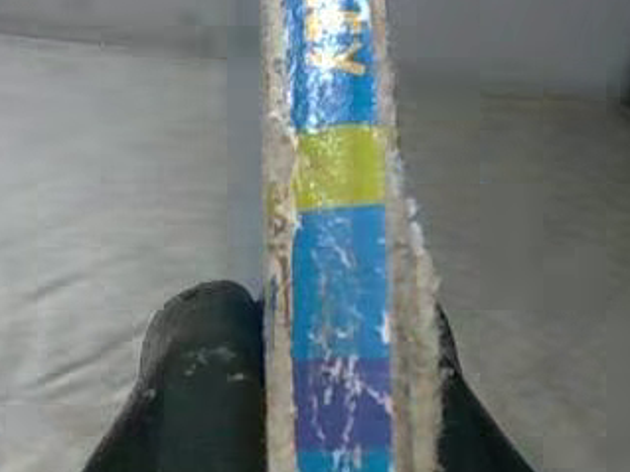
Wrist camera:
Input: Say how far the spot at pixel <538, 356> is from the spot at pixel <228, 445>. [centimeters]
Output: 77.8 cm or so.
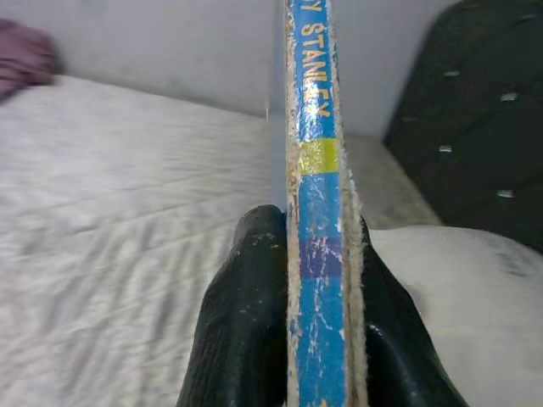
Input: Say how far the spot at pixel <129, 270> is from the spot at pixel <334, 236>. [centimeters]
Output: 57.6 cm or so.
